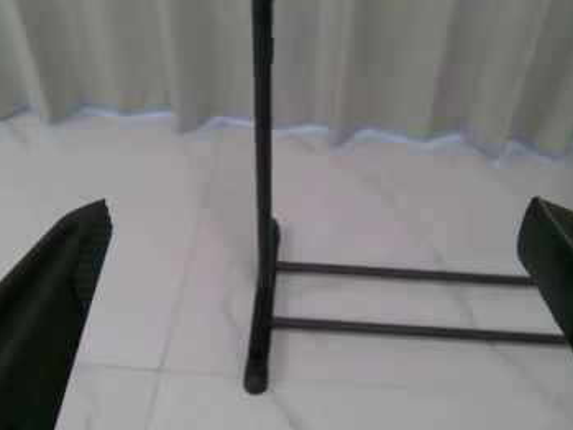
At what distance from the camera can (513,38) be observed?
1.27 metres

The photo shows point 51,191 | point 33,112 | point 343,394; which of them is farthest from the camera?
point 33,112

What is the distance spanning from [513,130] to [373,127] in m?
0.36

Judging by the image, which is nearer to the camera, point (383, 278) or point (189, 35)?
point (383, 278)

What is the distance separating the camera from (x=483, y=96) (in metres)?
1.38

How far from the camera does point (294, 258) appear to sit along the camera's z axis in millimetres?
1113

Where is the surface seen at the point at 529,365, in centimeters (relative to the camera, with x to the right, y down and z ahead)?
(42.8, 26.6, 93.3)

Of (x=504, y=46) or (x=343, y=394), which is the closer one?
(x=343, y=394)

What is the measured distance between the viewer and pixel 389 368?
3.001ft

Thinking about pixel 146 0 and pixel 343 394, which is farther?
pixel 146 0

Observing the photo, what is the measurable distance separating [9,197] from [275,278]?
0.67 metres

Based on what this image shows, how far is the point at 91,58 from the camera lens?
4.542 feet

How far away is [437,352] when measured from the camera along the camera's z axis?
3.103 ft

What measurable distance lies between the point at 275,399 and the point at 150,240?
45.7cm

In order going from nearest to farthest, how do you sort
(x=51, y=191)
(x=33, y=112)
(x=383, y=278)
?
(x=383, y=278) < (x=51, y=191) < (x=33, y=112)

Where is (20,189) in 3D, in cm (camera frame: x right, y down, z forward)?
(-62.9, -6.0, 123.8)

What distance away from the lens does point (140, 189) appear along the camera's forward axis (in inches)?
49.57

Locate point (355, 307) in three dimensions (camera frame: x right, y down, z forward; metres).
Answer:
(0.132, 0.178, 1.015)

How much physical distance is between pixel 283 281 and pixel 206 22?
686 mm

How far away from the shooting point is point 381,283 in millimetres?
1063

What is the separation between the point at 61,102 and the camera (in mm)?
1436

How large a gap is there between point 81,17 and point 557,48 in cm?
116.1

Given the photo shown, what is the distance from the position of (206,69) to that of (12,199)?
57.1 cm
